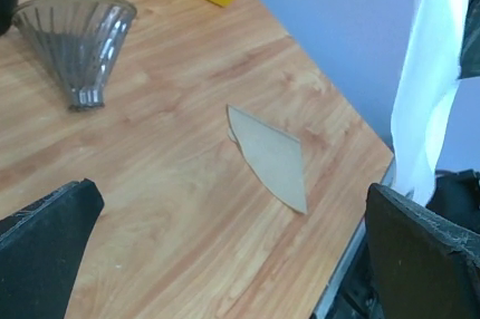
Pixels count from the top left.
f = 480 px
the dark ribbed dripper cone at (74, 26) distance (gripper tips)	288 mm
